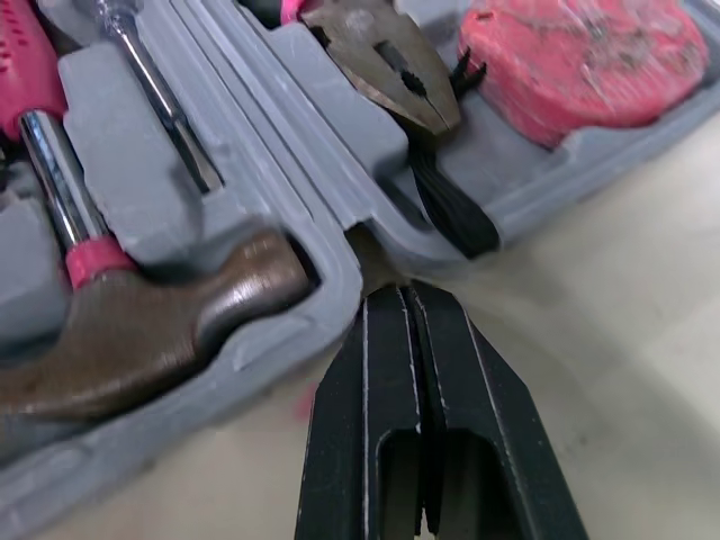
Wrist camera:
what is distance of the scuffed pink tape measure located at <581, 51> to the camera
a. 53 millimetres
b. 112 millimetres
b. 112 millimetres

What is the depth value of pixel <368, 59>?
a. 49 millimetres
b. 75 millimetres
c. 177 millimetres
d. 115 millimetres
d. 115 millimetres

Distance of the scuffed pink tape measure located at <581, 51> relative to pixel <291, 43>?
a. 75 millimetres
b. 45 millimetres
c. 210 millimetres
d. 126 millimetres
a. 75 millimetres

